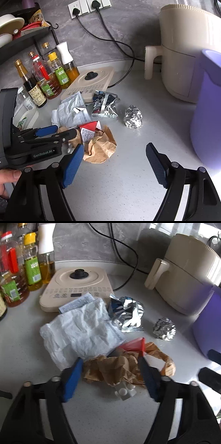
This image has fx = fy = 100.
The distance from the camera to the cream air fryer at (191, 51) comes out to 138 millimetres.
The range from the camera to the white crumpled wrapper at (68, 112) is 258 millimetres.
From the viewpoint of this photo, the crumpled brown paper bag at (101, 146) is 171 millimetres away.
In camera coordinates, the beige induction cooker at (90, 80) has a depth of 386 millimetres.
Along the camera's viewing axis, the foil ball at (133, 119) is 200 millimetres out.
